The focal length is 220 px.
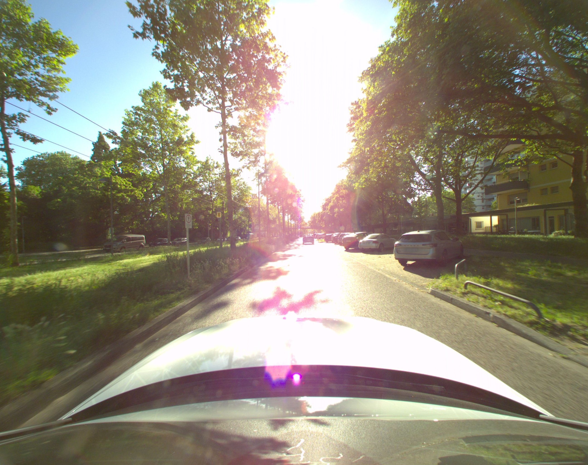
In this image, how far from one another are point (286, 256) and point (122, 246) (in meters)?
23.3

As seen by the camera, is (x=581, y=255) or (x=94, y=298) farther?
(x=581, y=255)

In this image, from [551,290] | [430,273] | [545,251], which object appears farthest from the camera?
[545,251]

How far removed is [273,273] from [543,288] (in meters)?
7.48

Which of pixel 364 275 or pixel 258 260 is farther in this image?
pixel 258 260

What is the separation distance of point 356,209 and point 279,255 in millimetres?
17208

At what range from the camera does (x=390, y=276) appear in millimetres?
7728

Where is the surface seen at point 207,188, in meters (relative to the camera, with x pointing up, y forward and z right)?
(6.97, 36.11, -14.93)

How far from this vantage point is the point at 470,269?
7243 mm

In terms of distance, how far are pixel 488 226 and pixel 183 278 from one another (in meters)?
43.5

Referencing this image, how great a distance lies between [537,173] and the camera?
1050 inches

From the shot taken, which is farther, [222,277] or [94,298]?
[222,277]

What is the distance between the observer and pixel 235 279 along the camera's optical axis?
7.73m

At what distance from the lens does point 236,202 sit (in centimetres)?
4469

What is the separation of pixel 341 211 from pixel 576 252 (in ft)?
136

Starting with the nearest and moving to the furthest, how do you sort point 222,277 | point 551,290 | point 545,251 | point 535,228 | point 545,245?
point 551,290
point 222,277
point 545,251
point 545,245
point 535,228

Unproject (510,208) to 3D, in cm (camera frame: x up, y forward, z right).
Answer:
(266, 2605, 2522)

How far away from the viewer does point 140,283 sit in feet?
17.9

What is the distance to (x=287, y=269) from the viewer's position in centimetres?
958

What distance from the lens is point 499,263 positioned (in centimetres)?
815

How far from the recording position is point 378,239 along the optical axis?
1662 centimetres

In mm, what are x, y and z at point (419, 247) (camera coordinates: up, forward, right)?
(-621, 8670, 4767)

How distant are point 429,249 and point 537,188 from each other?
30.7 m
